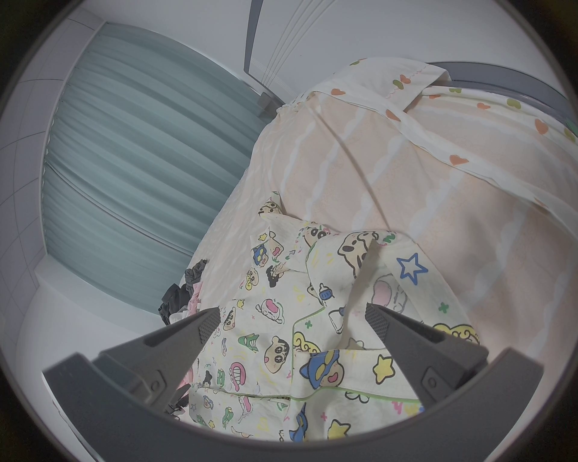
The point at (309, 331) lies at roughly 14 cm from the camera.
A straight line from the point at (213, 344) to the point at (323, 115) would be 54 cm long.
From where the picture was taken, the point at (213, 344) is about 31 cm away.
